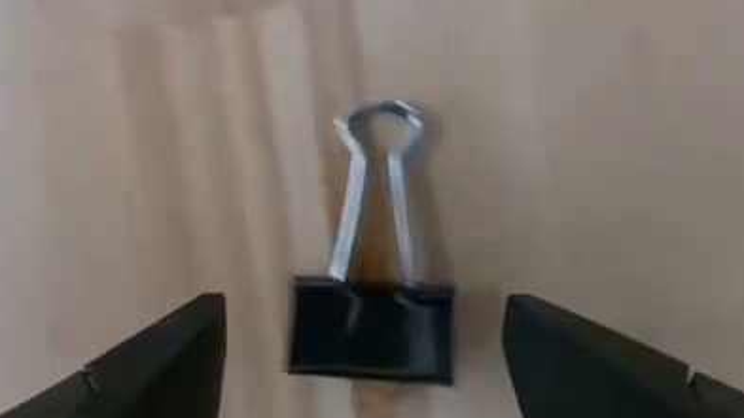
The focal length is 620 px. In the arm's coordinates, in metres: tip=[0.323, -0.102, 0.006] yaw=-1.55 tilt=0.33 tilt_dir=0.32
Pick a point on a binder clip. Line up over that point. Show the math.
Binder clip: at (372, 318)
Where the gripper would land: (380, 304)
Error right in the image ≈ -0.002 m
Error up in the image ≈ -0.003 m
Image right, in the arm's axes = (cos(yaw), sin(yaw)) = (cos(-1.55), sin(-1.55)) = (0.021, -1.000)
Image up, in the arm's axes = (-sin(yaw), cos(yaw)) = (1.000, 0.021)
Move = error right × image right + error up × image up = -0.002 × (0.021, -1.000) + (-0.003) × (1.000, 0.021) = (-0.003, 0.002) m
Target = tip + move = (0.323, -0.102) + (-0.003, 0.002) = (0.320, -0.100) m
Length of the move = √((-0.003)² + 0.002²) = 0.004 m
Lined up already (within 0.02 m)? 0.004 < 0.02, so yes
